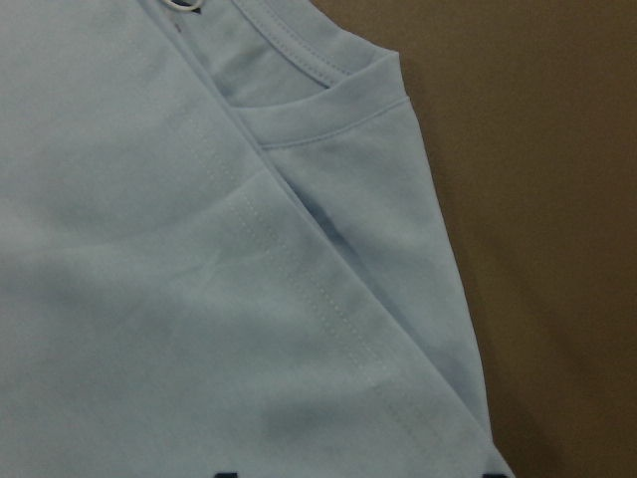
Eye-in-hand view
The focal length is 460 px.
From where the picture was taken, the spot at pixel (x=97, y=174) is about 18 cm away.
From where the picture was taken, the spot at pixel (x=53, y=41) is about 20 cm away.
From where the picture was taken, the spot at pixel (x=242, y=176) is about 18 cm away.
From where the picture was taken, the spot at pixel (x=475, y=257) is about 17 cm away.
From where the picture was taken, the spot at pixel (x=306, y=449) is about 16 cm away.
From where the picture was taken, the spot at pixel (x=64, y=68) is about 19 cm away.
